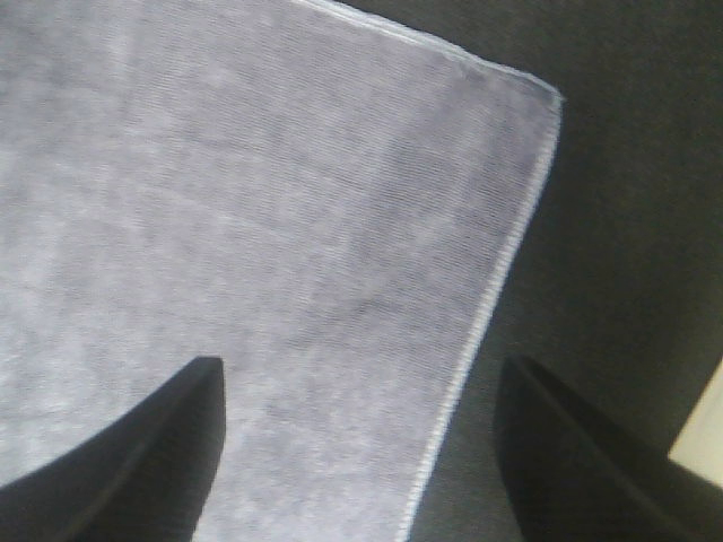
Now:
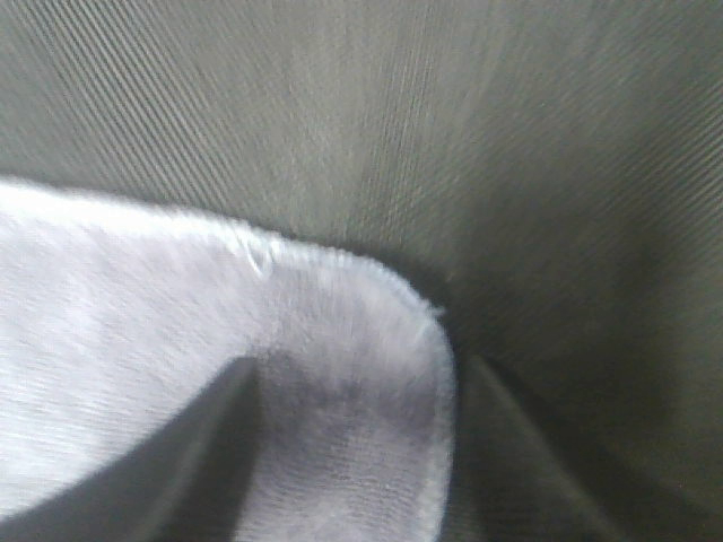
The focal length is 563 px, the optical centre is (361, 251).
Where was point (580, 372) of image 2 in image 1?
[606, 154]
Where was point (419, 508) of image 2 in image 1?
[516, 209]
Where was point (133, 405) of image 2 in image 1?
[378, 140]
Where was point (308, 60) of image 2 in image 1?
out of view
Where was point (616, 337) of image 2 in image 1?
[627, 138]
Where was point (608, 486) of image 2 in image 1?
on the gripper
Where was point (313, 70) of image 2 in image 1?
out of view
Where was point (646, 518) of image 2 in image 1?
on the gripper
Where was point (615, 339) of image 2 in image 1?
[627, 139]
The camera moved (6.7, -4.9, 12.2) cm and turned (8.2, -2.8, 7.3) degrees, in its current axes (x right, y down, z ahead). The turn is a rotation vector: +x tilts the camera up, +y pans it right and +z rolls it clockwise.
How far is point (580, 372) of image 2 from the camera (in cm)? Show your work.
In image 1: (606, 154)
Lens distortion: small
With the camera's turn undone = (606, 154) rotated by (-8.2, 2.8, -7.3) degrees = (625, 202)
Shift in y = 202 - 372 = -170 px
Pixels from centre = 202 - 251 = -49 px
Depth = (focal length * move down - pixels from centre * move ahead) / shift = (563 * (-4.9) - (-49) * 12.2) / (-170) = (-2758.7 - (-597.8)) / (-170) = -2160.9 / (-170) = 12.7 cm
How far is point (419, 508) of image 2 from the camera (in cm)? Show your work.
In image 1: (516, 209)
Lens distortion: small
With the camera's turn undone = (516, 209) rotated by (-8.2, 2.8, -7.3) degrees = (544, 268)
Shift in y = 268 - 508 = -240 px
Pixels from centre = 268 - 251 = 17 px
Depth = (focal length * move down - pixels from centre * move ahead) / shift = (563 * (-4.9) - 17 * 12.2) / (-240) = (-2758.7 - 207.4) / (-240) = -2966.1 / (-240) = 12.4 cm
